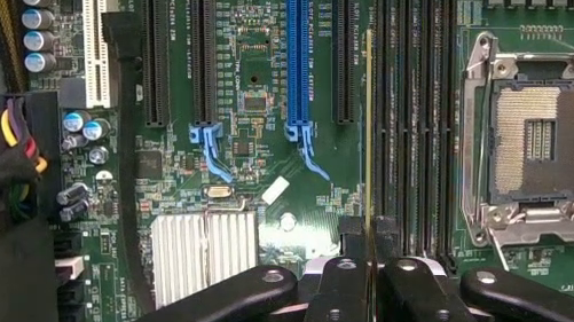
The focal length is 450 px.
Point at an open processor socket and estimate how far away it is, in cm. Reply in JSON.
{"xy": [540, 143], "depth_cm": 21.7}
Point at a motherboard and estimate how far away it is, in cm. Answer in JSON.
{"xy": [249, 59], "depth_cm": 20.1}
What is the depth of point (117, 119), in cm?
18.1
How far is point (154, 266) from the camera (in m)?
0.193
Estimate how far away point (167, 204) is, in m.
0.201
